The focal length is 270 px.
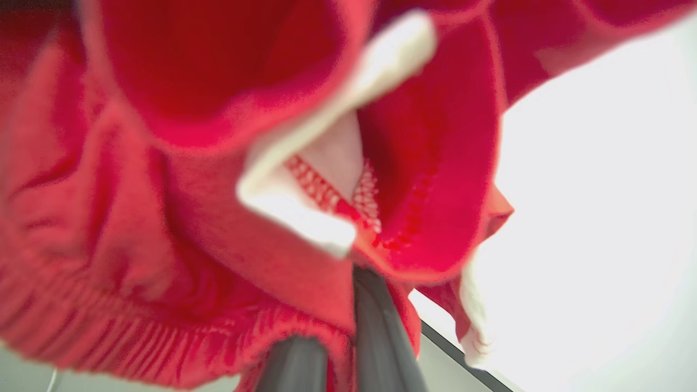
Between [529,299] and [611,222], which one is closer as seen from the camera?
[611,222]

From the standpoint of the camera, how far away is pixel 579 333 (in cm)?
51.4

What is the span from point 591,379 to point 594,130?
0.489 meters

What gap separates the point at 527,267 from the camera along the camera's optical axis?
1.836 feet

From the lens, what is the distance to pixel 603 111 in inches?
16.60

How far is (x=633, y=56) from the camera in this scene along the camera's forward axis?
377mm

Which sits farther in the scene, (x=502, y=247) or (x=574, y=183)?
(x=502, y=247)

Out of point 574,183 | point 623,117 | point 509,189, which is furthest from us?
point 509,189

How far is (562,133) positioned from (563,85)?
82mm

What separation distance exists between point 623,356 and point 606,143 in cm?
39.5

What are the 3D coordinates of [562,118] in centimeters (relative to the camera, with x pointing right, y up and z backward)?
(38.4, 17.8, -46.4)

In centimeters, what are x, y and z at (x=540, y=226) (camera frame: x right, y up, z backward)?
(38.6, -1.7, -52.6)

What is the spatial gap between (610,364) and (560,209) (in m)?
0.316

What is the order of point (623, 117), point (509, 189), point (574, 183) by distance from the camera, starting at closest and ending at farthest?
point (623, 117) → point (574, 183) → point (509, 189)

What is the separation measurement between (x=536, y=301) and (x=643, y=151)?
336mm

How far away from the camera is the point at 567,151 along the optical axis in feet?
1.540

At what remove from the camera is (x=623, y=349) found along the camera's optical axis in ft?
1.522

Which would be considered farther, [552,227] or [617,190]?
[552,227]

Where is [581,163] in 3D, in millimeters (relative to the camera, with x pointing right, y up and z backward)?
(414, 96, -459)

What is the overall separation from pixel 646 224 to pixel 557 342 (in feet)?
0.960

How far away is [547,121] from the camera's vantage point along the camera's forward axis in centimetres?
48.2

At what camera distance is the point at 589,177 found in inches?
17.89

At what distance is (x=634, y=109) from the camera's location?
393mm
